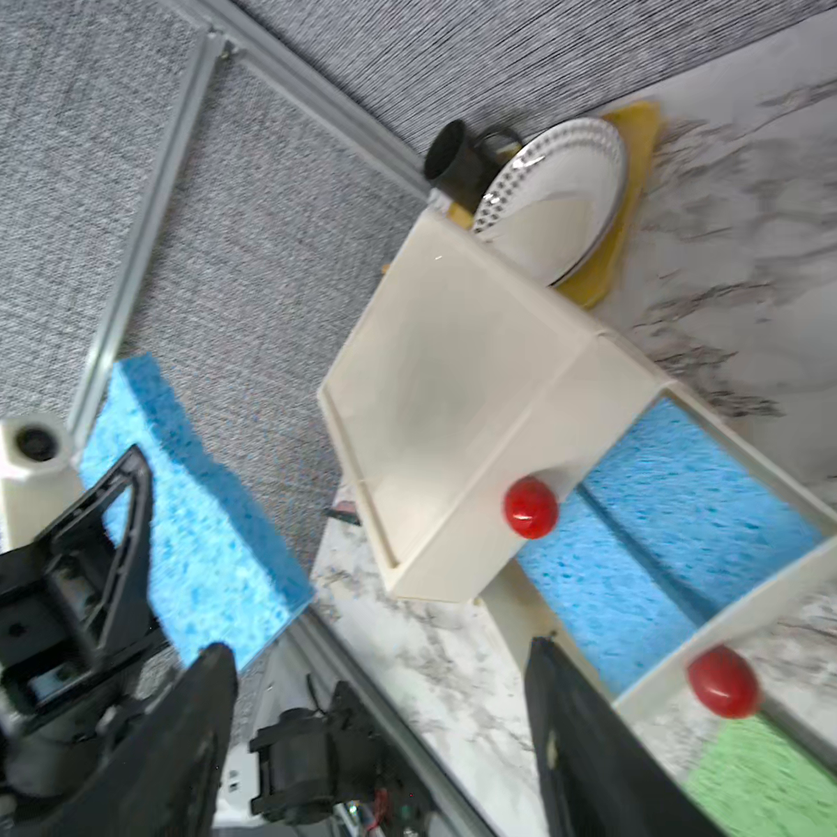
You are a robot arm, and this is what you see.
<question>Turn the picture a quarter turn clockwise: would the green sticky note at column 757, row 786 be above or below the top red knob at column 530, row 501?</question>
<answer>below</answer>
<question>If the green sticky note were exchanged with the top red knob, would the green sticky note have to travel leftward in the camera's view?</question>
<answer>yes</answer>
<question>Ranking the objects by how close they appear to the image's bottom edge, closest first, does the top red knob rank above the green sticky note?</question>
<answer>no</answer>
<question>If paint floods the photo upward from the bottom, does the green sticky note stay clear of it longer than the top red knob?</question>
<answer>no</answer>
